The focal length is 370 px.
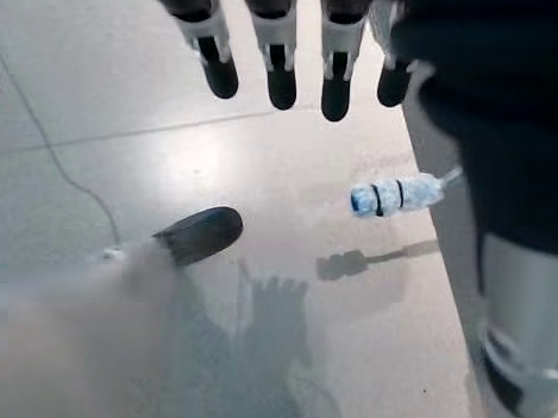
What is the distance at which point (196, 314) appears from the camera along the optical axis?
23.53 inches

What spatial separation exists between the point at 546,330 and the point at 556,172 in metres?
0.05

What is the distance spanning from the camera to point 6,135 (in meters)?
0.66

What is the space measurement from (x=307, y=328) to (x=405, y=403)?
8.27 inches

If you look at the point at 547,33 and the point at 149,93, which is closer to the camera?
the point at 547,33

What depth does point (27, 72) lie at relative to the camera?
2.221ft

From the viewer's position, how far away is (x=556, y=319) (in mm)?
84

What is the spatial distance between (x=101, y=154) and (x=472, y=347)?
2.338 feet

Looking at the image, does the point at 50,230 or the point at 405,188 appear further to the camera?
the point at 50,230

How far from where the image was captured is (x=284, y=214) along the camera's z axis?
641mm

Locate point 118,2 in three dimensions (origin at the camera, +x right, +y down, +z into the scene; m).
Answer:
(-0.275, -0.356, 0.705)

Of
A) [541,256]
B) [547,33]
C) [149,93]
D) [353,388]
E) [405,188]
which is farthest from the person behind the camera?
[149,93]

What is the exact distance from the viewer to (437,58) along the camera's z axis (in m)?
0.07

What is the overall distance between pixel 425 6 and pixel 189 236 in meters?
0.56

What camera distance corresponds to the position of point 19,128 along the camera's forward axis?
0.66 meters

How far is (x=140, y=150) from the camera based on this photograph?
2.149 ft

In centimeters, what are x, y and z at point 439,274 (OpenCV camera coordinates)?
(28.8, 11.7, 63.8)

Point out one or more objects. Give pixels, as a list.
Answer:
- banded grip (396, 195)
